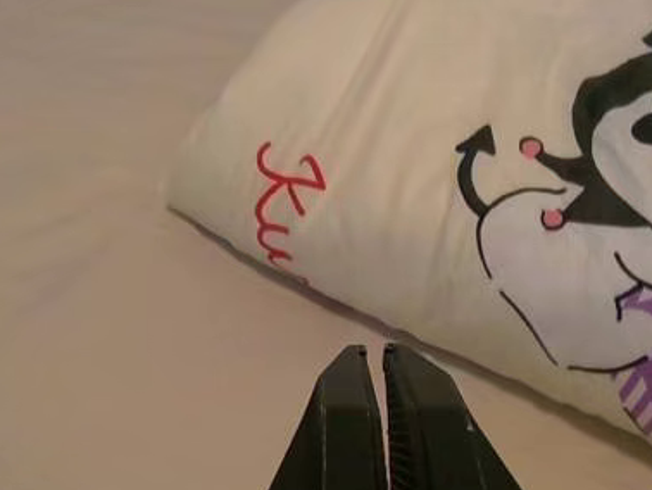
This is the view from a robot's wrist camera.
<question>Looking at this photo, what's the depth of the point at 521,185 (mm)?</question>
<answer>Approximately 309 mm.</answer>
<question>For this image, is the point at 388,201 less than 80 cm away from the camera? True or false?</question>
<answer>True.</answer>
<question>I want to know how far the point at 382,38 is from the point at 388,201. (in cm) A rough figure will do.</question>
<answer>Approximately 9 cm.</answer>
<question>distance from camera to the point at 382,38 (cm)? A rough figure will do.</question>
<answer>Approximately 37 cm.</answer>
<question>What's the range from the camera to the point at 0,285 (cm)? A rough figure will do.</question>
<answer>Approximately 38 cm.</answer>
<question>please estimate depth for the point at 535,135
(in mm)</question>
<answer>Approximately 323 mm.</answer>
